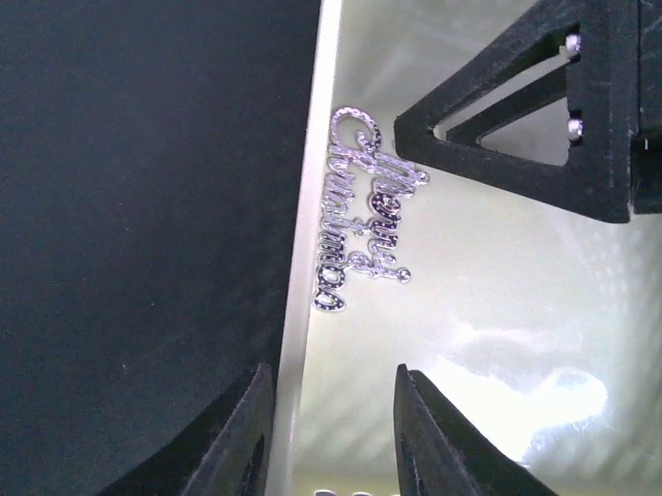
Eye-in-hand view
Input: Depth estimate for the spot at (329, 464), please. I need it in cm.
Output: 16.8 centimeters from the camera.
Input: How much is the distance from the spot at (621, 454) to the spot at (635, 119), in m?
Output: Just about 0.168 meters.
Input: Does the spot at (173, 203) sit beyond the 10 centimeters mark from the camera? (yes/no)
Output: yes
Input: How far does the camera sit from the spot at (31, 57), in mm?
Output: I'd say 186 millimeters.
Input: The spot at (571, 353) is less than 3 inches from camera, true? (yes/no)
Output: no
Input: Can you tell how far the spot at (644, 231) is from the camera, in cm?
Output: 20.9 centimeters, roughly.
